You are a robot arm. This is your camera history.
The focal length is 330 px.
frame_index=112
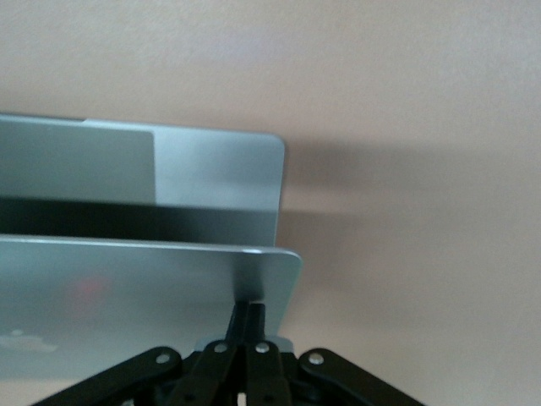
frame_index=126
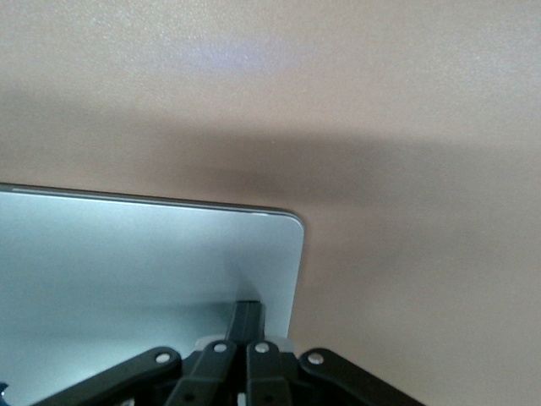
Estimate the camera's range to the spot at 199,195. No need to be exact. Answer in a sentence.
As far as I can tell, the spot at 199,195 is 15 cm from the camera.
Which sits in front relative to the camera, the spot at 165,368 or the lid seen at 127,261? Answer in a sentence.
Of the spot at 165,368 and the lid seen at 127,261, nearest the camera position is the spot at 165,368.
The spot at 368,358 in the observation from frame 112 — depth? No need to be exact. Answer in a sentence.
The camera's distance to the spot at 368,358 in the observation from frame 112 comes out to 29 cm.
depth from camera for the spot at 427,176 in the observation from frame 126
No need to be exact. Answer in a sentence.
The depth of the spot at 427,176 in the observation from frame 126 is 16 cm.
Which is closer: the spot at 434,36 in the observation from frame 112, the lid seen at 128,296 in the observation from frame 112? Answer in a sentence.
Of the spot at 434,36 in the observation from frame 112 and the lid seen at 128,296 in the observation from frame 112, the camera is closer to the lid seen at 128,296 in the observation from frame 112.
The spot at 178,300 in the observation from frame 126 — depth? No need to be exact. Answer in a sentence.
The estimated depth of the spot at 178,300 in the observation from frame 126 from the camera is 16 cm.
